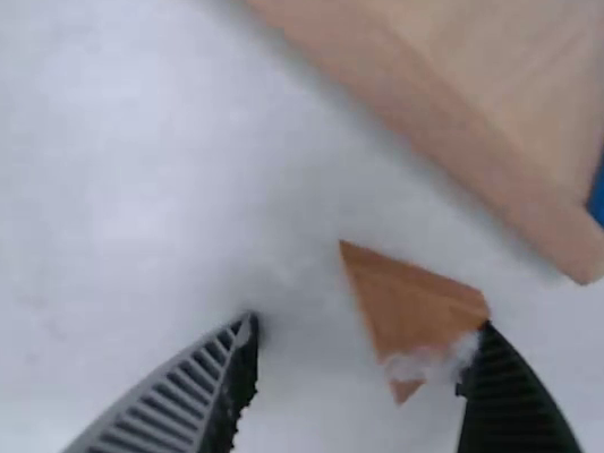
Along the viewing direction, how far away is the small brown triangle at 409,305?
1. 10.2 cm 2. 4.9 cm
1.
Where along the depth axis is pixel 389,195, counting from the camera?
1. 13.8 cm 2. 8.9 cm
2.
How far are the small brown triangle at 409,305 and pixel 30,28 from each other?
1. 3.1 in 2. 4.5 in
1.
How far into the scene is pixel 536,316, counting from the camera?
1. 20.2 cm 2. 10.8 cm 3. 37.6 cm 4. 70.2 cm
2.
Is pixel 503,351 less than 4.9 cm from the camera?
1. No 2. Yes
1.
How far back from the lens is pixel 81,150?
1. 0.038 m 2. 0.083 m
2.
